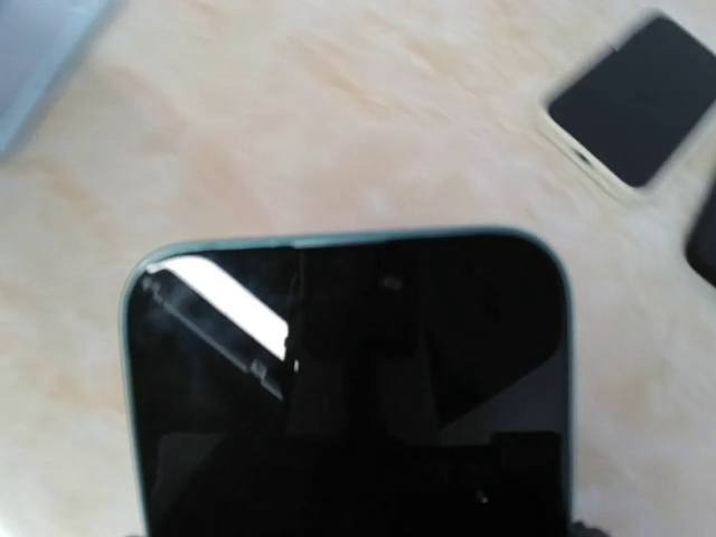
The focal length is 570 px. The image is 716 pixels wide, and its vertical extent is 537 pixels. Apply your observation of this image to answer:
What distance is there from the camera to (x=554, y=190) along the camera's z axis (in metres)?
0.273

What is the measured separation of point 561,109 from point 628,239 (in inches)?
2.97

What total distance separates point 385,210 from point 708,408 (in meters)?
0.177

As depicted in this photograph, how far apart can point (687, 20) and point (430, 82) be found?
0.697ft

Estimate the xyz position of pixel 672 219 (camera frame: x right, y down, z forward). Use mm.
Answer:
(167, -26, 274)

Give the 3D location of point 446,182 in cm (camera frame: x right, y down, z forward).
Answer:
(4.5, -4.1, 26.8)

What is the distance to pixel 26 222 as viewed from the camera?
0.240m

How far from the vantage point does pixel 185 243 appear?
0.797ft

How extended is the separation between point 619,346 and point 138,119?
9.94 inches

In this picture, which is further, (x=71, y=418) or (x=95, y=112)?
(x=95, y=112)

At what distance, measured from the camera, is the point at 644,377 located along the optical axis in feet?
0.780

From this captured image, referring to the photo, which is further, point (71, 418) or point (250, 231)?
point (250, 231)

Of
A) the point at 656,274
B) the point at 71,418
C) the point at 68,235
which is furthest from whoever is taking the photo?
the point at 656,274

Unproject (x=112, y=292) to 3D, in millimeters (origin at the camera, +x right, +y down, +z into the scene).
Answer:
(-102, 10, 231)

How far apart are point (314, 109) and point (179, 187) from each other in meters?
0.078

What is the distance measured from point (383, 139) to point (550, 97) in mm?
93

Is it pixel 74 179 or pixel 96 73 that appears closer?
pixel 74 179

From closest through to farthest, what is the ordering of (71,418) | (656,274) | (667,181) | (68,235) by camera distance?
(71,418), (68,235), (656,274), (667,181)

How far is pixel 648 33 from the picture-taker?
0.314 metres

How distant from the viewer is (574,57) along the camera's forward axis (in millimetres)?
313

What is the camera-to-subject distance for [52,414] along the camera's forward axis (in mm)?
208

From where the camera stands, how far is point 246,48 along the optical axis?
29.1 centimetres

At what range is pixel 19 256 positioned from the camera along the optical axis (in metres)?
0.233
